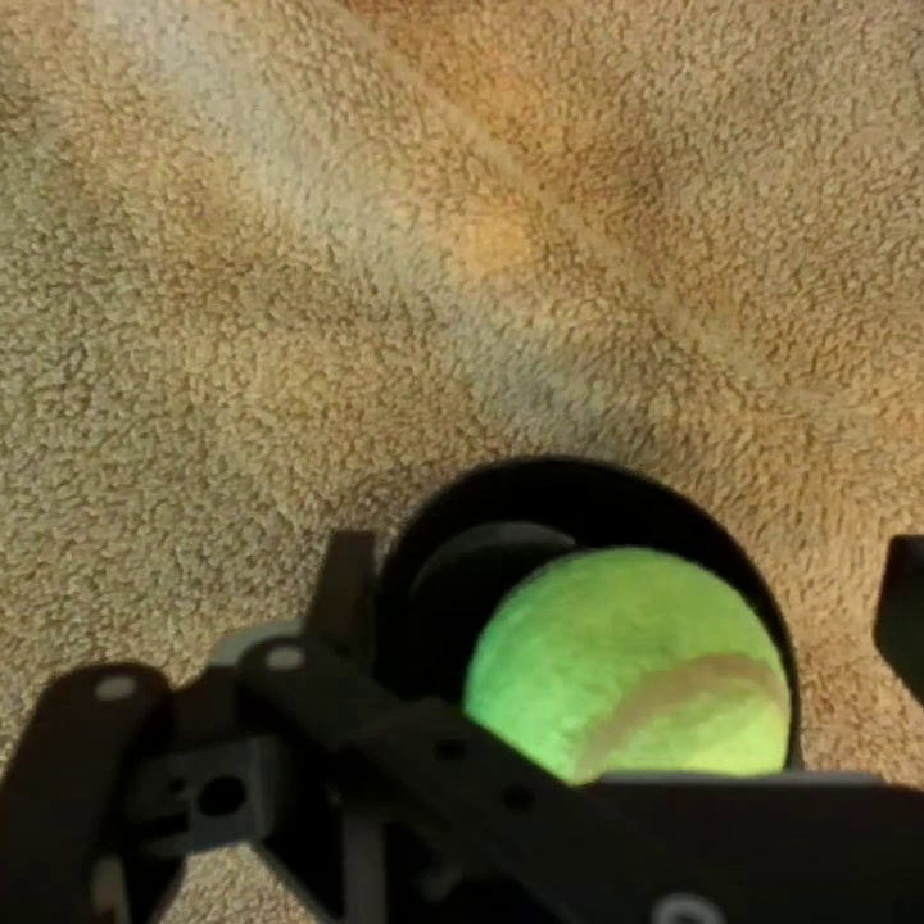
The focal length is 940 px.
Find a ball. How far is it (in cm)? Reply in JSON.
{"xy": [625, 678], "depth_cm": 16.6}
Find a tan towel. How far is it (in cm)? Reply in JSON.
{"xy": [112, 277], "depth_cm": 21.4}
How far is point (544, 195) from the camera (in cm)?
22.9
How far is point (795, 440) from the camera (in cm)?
23.3
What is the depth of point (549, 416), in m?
0.23
